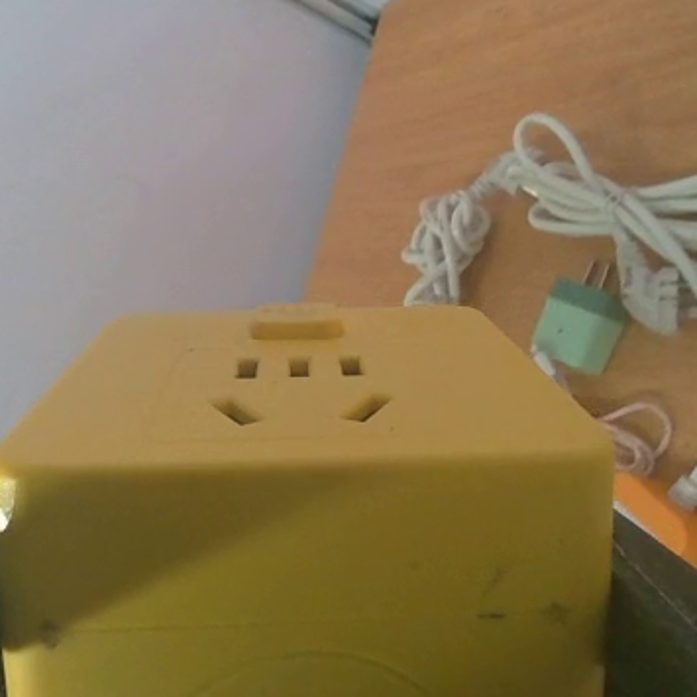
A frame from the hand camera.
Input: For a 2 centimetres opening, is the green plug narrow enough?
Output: no
